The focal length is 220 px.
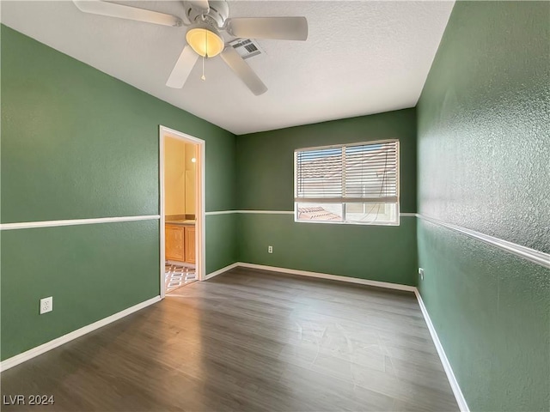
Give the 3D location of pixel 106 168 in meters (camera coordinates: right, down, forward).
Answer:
(-1.71, -0.38, 2.23)

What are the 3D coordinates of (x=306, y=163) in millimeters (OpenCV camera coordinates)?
(530, -719, 3729)

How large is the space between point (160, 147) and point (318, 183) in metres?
2.35

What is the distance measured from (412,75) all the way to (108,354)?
369 cm

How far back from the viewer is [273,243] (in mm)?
3973

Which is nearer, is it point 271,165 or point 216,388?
point 216,388

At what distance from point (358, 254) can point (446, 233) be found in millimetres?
1855

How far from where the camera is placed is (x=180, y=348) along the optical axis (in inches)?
71.9

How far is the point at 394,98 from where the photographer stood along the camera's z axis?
8.90 ft

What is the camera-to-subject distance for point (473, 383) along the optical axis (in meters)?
1.15

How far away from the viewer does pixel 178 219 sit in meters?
4.92

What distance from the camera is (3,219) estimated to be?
159cm

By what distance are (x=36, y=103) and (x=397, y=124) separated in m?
3.87

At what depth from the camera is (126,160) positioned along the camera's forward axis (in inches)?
95.1

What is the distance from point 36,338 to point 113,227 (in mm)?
1022

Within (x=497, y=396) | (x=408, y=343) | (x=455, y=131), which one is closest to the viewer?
(x=497, y=396)

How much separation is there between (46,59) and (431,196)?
350 centimetres

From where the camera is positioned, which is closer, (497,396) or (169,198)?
(497,396)

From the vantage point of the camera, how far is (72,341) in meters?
1.93

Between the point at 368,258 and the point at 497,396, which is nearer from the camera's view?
the point at 497,396

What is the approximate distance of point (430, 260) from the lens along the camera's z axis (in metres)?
2.11

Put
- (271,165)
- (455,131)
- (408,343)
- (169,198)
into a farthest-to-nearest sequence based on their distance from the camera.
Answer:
(169,198)
(271,165)
(408,343)
(455,131)

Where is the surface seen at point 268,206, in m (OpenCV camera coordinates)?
(-0.12, 0.01, 4.03)
